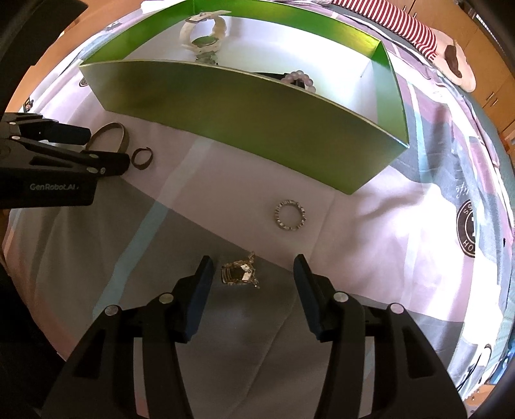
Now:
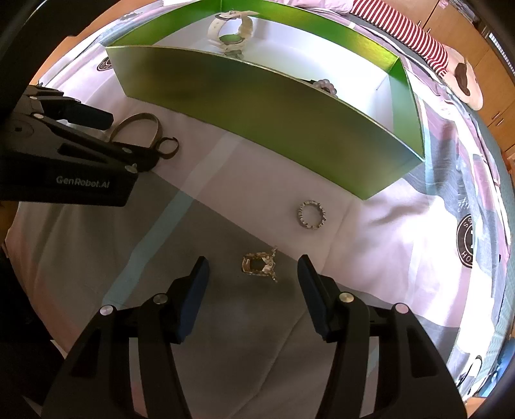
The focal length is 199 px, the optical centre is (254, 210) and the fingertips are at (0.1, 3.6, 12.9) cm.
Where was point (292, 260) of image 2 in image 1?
[272, 264]
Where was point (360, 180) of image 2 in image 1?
[342, 173]
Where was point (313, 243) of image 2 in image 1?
[293, 245]
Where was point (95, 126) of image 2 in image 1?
[75, 142]
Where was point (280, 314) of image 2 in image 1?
[262, 321]
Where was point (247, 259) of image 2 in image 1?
[225, 269]
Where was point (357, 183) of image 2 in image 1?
[340, 177]
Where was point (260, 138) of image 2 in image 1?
[233, 139]
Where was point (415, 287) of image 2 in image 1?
[412, 284]
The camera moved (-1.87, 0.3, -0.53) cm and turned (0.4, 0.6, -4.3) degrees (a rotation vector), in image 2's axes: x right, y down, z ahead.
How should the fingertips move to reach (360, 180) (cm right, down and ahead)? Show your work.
Same point in image 1: (342, 173)
Lens distortion: too large to triangulate
Estimated depth ≈ 13.3 cm
Right of the camera ≈ 7.9 cm
Down from the camera ≈ -2.2 cm
From the fingertips = (right, down, depth) − fingertips = (7.9, -2.2, 13.3) − (0.1, 3.6, 12.9) = (7.8, -5.8, 0.4) cm
Between the fingers? no
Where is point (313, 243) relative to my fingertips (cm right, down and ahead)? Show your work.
Same point in image 1: (293, 245)
Lens distortion: small
With the camera's turn undone = (293, 245) rotated by (-0.4, -0.6, 4.3) degrees = (288, 249)
Shift in x = 288 − 313 = -25 px
Pixels from centre = 288 − 254 = 34 px
Depth = (focal length × move right − pixels from centre × move ahead) ÷ shift = (199 × (-1.87) − 34 × (-0.53)) ÷ (-25) = (-372.13 − (-18.02)) ÷ (-25) = -354.11 ÷ (-25) = 14.2 cm
Right of the camera ≈ 4.4 cm
Down from the camera ≈ 2.5 cm
From the fingertips = (right, down, depth) − fingertips = (4.4, 2.5, 14.2) − (0.1, 3.6, 12.9) = (4.3, -1.1, 1.3) cm
Between the fingers? no
